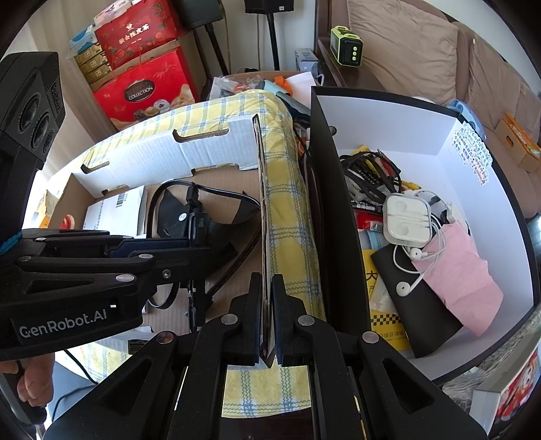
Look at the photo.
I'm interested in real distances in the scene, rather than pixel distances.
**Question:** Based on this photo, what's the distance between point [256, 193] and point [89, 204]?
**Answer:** approx 23.3 cm

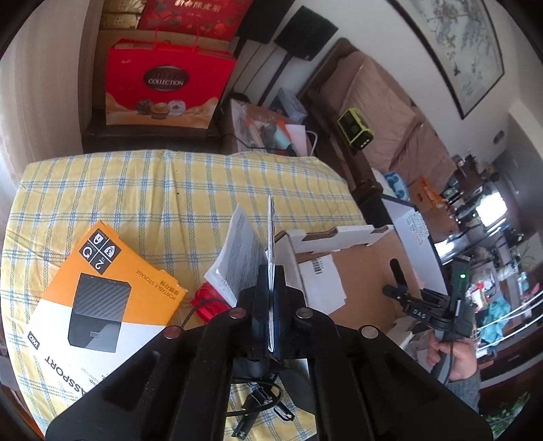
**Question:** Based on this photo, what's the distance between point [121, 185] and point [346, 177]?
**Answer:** approx 60.6 cm

